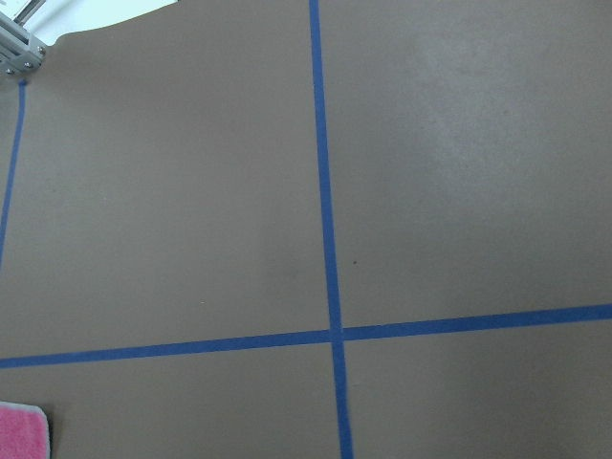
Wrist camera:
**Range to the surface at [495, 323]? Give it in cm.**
About 31.6 cm

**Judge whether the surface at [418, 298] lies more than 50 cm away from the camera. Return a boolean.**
False

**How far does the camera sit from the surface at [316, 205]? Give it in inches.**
About 15.3 in

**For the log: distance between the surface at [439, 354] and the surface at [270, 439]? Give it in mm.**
About 148 mm

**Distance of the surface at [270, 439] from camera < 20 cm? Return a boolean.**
False

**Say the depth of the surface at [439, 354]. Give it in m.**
About 0.322 m

